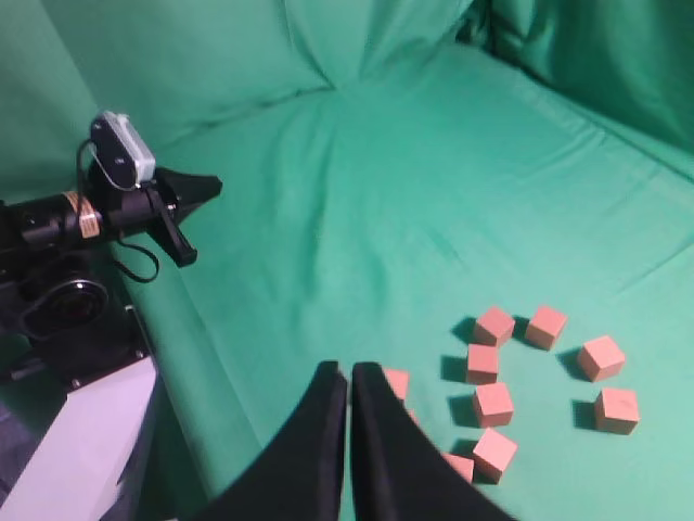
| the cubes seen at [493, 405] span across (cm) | 3.5 |
